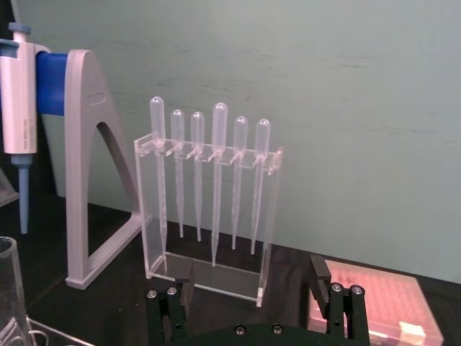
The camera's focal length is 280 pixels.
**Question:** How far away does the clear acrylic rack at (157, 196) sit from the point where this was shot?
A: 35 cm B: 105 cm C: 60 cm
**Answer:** A: 35 cm

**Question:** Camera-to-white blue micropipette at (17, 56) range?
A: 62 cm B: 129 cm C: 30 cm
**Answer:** C: 30 cm

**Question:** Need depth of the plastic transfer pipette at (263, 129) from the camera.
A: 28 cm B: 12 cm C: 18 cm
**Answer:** A: 28 cm

